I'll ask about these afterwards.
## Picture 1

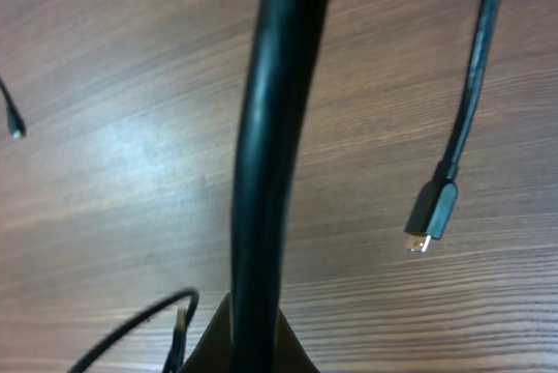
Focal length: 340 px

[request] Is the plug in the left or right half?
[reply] right
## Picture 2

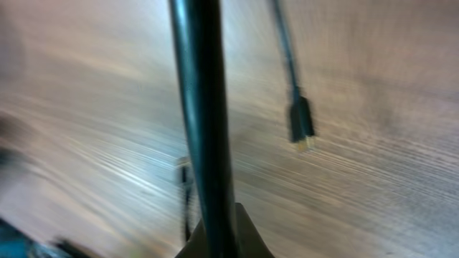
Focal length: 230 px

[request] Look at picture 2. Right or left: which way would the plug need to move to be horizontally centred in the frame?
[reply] left
